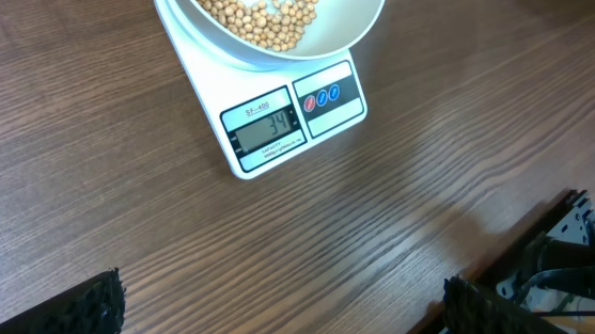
Q1. The surface at column 286, row 58 is how far from the camera (cm)?
A1. About 21.7 cm from the camera.

Q2. The surface at column 346, row 78 is how far from the camera (cm)?
A2. About 33.4 cm from the camera.

Q3. The surface at column 147, row 313 is how far from the camera (cm)?
A3. About 27.1 cm from the camera.

Q4. The surface at column 72, row 221 is how far from the camera (cm)?
A4. About 25.1 cm from the camera.

Q5. The surface at column 234, row 56 is how far from the camera (cm)?
A5. About 24.2 cm from the camera.

